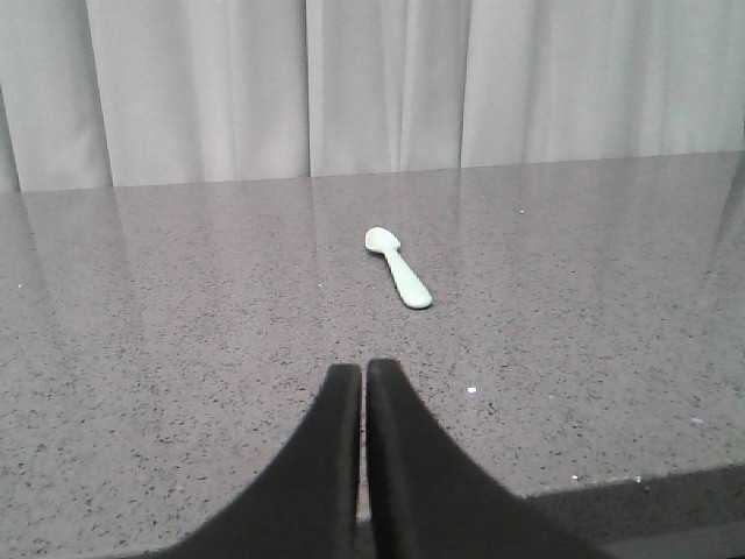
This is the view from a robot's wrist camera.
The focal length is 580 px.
Does the spoon appear on the right-hand side relative to the gripper?
Answer:
Yes
